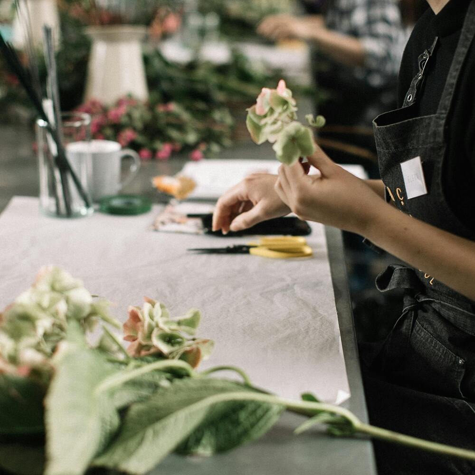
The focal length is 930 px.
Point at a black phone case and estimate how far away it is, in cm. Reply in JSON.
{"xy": [264, 227], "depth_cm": 136.2}
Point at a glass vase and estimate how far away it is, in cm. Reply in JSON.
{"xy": [64, 167], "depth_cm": 137.4}
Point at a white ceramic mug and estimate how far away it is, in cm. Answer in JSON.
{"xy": [105, 165], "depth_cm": 148.2}
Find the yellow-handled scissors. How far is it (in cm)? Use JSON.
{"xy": [266, 248], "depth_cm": 129.3}
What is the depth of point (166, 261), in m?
1.26
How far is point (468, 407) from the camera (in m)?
1.09
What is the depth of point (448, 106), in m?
1.06
